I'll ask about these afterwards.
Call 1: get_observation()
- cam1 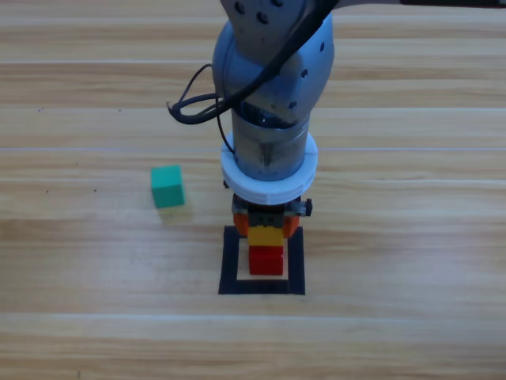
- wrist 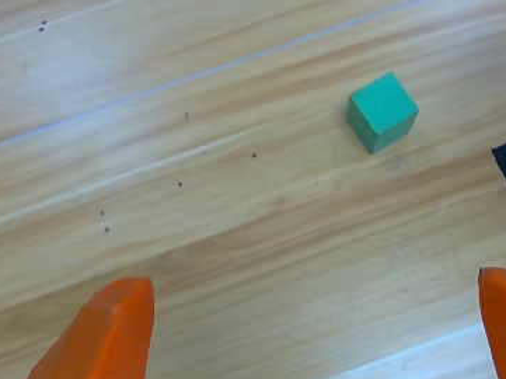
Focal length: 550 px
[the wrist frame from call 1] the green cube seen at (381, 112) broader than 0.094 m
no
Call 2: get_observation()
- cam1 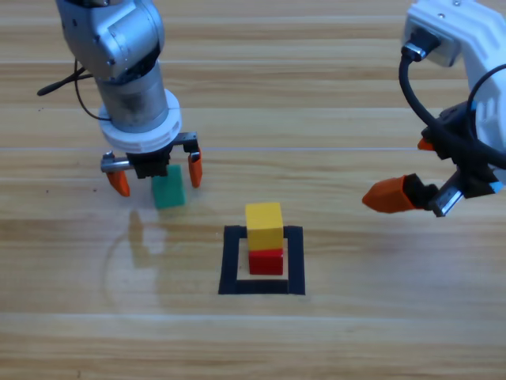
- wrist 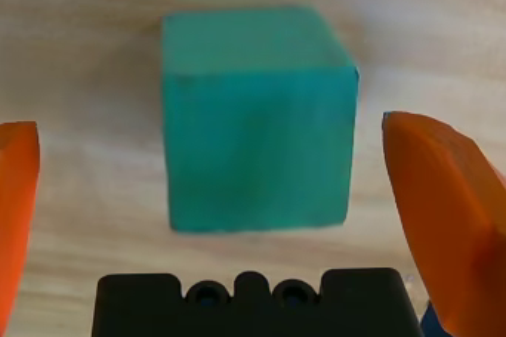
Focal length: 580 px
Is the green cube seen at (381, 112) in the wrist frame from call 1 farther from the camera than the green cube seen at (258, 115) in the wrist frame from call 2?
yes
